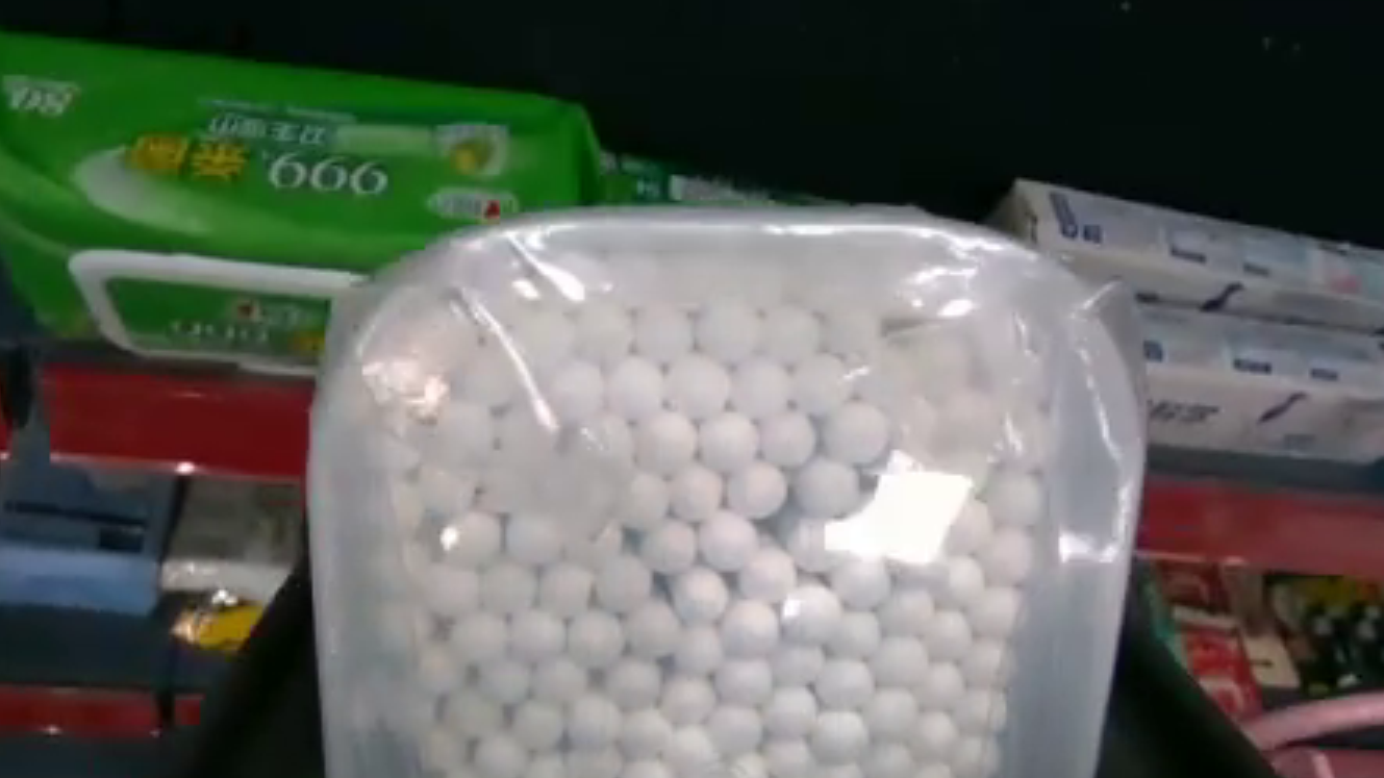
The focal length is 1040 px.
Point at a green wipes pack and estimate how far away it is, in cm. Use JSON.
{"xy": [201, 182], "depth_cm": 29.8}
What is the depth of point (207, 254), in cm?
30.3
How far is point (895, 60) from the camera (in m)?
0.56
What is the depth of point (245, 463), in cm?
40.3
